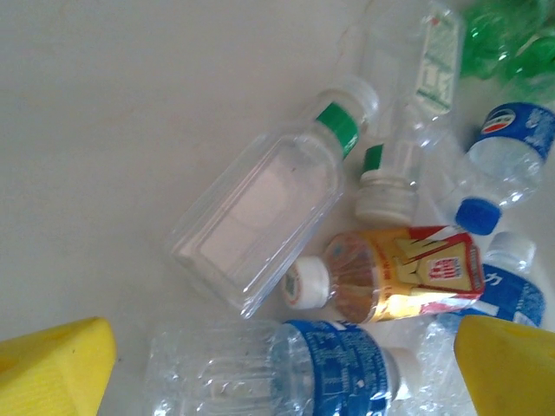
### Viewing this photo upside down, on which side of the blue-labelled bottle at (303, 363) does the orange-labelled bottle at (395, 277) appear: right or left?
left

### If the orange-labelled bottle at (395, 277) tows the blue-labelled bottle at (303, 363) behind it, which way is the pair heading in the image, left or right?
right

